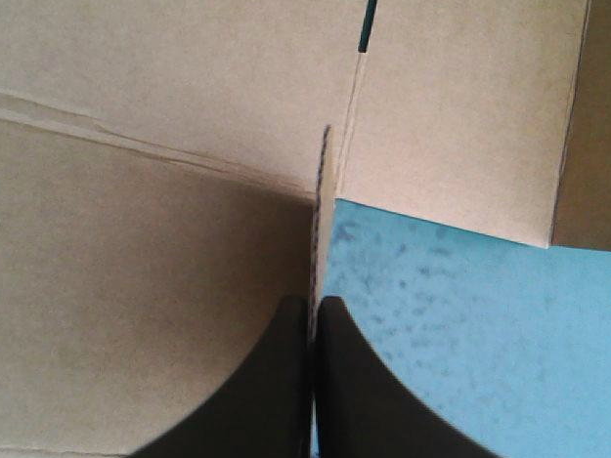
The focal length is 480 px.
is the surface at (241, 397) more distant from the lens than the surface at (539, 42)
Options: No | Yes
No
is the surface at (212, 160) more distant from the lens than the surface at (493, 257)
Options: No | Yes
No
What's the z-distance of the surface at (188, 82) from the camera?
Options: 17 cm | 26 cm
17 cm
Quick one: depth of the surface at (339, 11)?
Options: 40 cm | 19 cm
19 cm
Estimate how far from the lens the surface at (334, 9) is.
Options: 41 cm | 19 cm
19 cm
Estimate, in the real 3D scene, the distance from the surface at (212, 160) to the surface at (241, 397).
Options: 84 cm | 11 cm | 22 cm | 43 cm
11 cm
